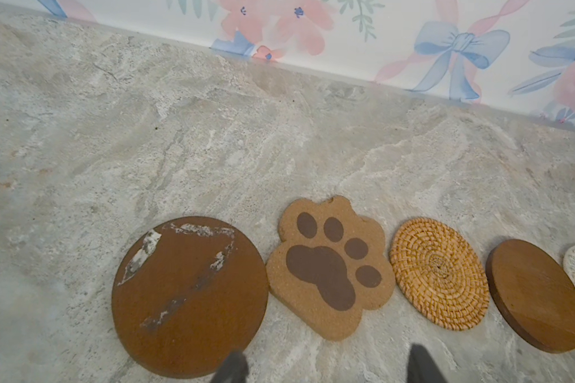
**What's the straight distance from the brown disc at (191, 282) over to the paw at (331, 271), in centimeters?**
about 11.5 cm

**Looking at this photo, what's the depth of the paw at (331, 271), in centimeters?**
about 32.8 cm

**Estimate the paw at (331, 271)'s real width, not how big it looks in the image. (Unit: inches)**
about 4.3 in

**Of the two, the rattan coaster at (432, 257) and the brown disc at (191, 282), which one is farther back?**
the rattan coaster

